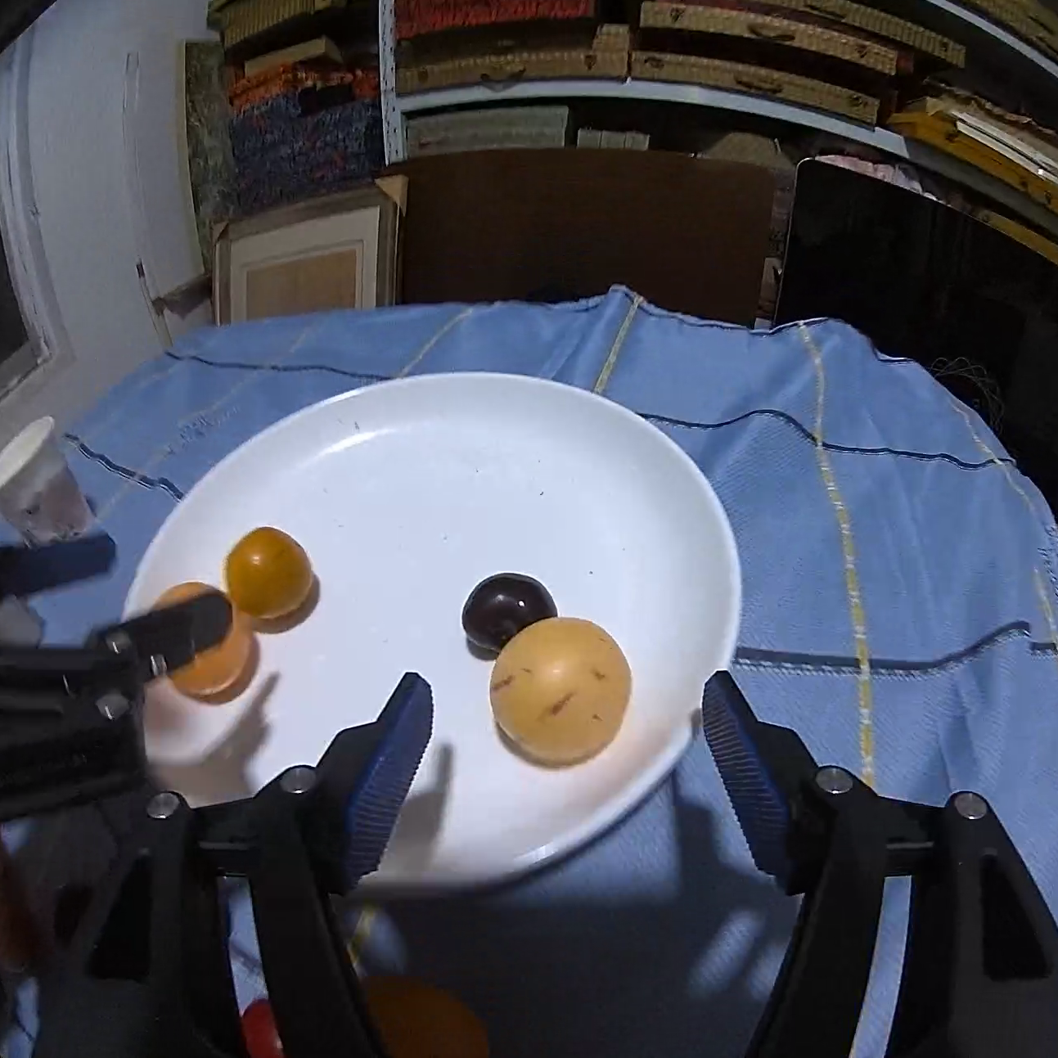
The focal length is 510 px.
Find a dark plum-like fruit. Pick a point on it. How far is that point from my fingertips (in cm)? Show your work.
Where the fingertips would meet: at (574, 691), depth ≈ 12.9 cm
Dark plum-like fruit: at (507, 609), depth ≈ 16.4 cm
Forward = object depth - fingertip depth = 16.4 - 12.9 = 3.5 cm
Right of the fingertips ≈ -2.1 cm
Down from the fingertips ≈ -1.8 cm
Distance = √(forward² + right² + down²) = √(3.5² + (-2.1)² + (-1.8)²) = 4.5 cm
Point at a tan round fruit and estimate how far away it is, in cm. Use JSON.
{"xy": [560, 689], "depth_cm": 13.5}
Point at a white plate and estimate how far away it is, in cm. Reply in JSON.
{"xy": [434, 452], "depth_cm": 25.9}
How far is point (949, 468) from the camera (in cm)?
26.9
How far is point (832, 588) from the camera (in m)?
0.211
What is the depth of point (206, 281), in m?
1.057
